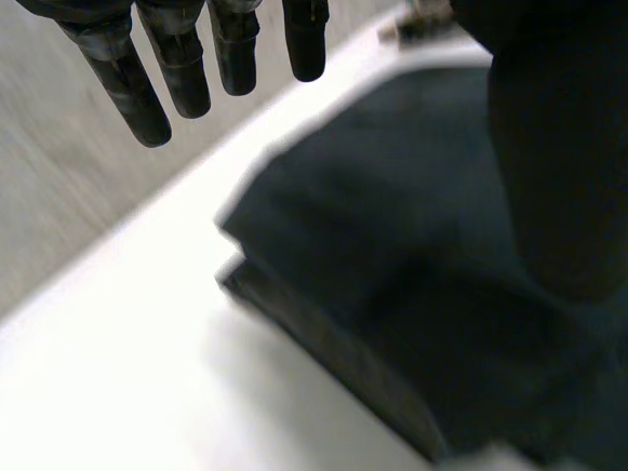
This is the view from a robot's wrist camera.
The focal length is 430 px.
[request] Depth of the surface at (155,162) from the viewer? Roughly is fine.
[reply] About 0.61 m from the camera.
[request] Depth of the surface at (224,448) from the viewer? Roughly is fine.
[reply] About 0.21 m from the camera.
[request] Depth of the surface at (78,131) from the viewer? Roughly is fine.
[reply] About 0.55 m from the camera.
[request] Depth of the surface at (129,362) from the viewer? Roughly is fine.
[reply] About 0.30 m from the camera.
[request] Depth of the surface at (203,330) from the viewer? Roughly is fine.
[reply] About 0.29 m from the camera.
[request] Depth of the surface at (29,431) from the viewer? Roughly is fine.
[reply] About 0.29 m from the camera.
